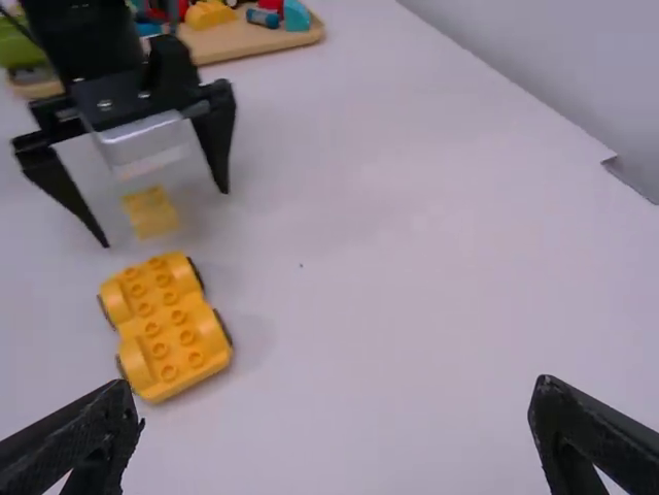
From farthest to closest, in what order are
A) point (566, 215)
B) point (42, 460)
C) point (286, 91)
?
point (286, 91) → point (566, 215) → point (42, 460)

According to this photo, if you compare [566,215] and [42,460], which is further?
[566,215]

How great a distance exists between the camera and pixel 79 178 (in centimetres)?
35.5

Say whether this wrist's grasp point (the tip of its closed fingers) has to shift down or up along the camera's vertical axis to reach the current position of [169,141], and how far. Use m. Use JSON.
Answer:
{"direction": "up", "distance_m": 0.094}

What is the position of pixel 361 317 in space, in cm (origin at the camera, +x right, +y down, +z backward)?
(2.1, 4.4, -27.4)

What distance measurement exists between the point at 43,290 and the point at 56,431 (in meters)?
0.262

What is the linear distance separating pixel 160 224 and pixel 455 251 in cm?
22.9

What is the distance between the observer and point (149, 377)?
218 mm

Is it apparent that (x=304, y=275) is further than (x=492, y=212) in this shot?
No

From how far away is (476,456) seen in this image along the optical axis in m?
0.220

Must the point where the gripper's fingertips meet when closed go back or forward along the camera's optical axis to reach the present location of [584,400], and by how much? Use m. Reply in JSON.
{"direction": "back", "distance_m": 0.018}

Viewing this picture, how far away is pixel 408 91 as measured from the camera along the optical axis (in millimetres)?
459

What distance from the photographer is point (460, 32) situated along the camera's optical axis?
1.847ft

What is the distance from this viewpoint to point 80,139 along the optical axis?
388 millimetres

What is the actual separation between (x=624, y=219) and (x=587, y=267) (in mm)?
75

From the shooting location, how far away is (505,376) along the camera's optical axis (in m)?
0.250

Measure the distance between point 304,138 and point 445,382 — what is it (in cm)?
26.2

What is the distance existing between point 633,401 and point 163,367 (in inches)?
10.92

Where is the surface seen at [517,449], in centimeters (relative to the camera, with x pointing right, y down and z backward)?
(10.4, 11.0, -22.3)

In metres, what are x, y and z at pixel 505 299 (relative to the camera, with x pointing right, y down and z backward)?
(0.124, 0.033, -0.285)

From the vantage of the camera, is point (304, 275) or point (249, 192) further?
point (249, 192)

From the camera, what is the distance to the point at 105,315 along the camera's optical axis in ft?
0.845

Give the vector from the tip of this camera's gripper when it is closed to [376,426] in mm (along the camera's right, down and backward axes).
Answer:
(25, 64, -135)

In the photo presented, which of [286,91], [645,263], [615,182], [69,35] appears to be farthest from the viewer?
[286,91]

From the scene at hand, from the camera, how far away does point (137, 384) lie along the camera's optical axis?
21.7 cm

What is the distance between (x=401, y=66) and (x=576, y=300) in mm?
348

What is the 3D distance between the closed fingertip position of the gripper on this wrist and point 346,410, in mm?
151
